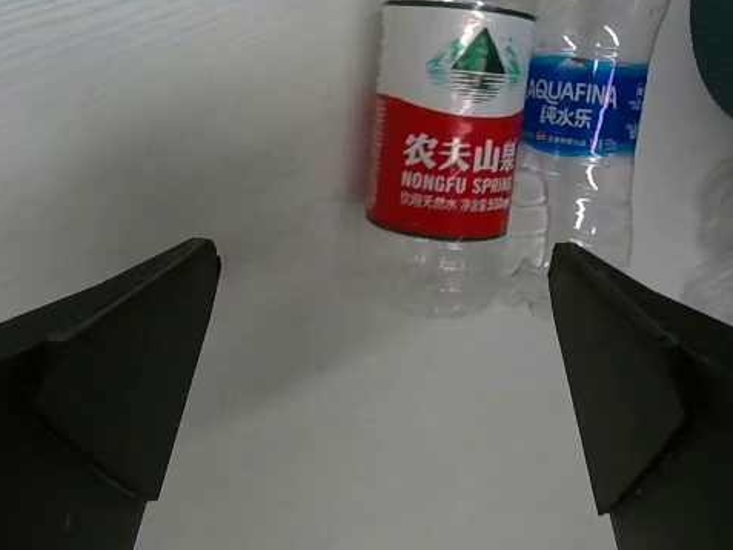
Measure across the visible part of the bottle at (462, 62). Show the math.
Actual span ≈ 5.9 cm
Opposite edges: (382, 54), (525, 69)
Span in the image = √((525 - 382)² + (69 - 54)²) = 144 px
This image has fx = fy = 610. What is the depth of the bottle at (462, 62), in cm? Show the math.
Depth = focal length · actual span / span in the image = 610 · 5.9 / 144 = 25.0 cm
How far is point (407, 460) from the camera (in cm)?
33.6
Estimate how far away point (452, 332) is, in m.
0.330
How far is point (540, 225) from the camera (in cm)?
30.2
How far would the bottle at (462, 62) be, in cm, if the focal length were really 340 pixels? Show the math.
Depth = focal length · actual span / span in the image = 340 · 5.9 / 144 = 13.9 cm
